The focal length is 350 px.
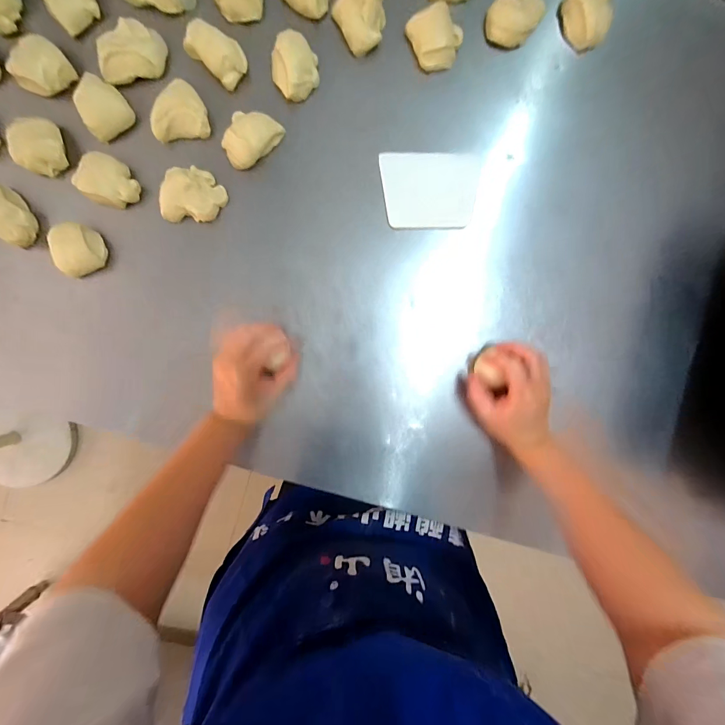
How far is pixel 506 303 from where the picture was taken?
0.49 metres

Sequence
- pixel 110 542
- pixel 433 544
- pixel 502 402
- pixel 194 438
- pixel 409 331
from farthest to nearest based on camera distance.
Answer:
pixel 433 544
pixel 409 331
pixel 502 402
pixel 194 438
pixel 110 542

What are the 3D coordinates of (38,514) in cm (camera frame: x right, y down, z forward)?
(-123.7, 58.1, 135.3)

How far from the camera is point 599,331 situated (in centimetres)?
51.8

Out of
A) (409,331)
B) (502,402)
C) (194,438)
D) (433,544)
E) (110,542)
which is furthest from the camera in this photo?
(433,544)

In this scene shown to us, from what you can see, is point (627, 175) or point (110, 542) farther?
point (627, 175)

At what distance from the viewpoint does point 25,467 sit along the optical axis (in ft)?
3.97

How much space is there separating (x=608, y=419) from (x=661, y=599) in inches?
10.54

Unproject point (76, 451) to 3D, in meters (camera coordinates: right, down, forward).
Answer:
(-1.043, 0.324, 1.292)

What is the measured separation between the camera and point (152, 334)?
0.56 meters

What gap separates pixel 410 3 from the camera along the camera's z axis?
446 millimetres

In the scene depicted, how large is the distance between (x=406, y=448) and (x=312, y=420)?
143 millimetres

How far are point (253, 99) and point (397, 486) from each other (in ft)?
1.82

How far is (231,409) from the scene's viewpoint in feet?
1.35

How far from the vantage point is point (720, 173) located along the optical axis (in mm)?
496

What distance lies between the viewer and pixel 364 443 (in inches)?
19.95

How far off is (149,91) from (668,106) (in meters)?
0.69

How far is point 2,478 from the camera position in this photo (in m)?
1.20

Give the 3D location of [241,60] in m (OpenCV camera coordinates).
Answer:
(-0.147, -0.367, 0.431)

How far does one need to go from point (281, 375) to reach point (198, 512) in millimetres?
177

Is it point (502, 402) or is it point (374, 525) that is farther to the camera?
point (374, 525)

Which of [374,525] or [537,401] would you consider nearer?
[537,401]

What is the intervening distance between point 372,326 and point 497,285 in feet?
0.59
